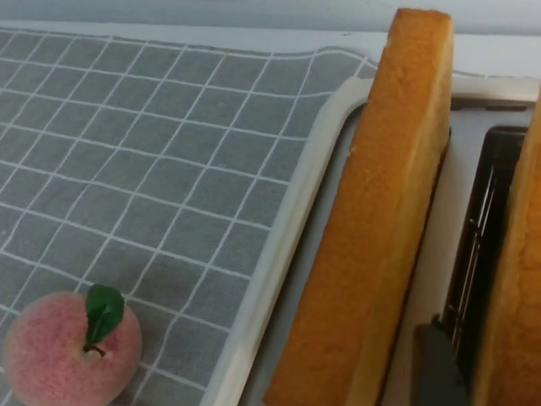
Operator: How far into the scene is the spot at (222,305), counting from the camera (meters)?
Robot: 0.408 meters
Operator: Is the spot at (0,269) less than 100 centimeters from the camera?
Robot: Yes
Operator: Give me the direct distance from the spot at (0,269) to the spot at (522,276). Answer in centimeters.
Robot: 47.3 centimeters
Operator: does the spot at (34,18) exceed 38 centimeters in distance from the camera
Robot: Yes
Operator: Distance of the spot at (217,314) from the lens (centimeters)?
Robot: 40.5 centimeters
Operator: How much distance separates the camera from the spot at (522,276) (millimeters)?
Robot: 134 millimeters
